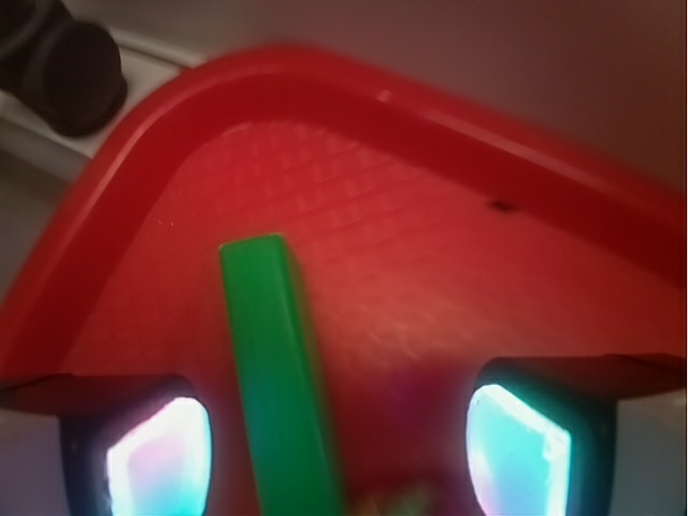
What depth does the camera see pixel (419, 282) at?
0.124 m

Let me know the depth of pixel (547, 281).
0.122 m

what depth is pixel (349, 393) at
0.116 m

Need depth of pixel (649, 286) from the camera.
0.119 m

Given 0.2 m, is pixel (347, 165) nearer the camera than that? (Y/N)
Y

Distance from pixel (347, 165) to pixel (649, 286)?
0.120 m

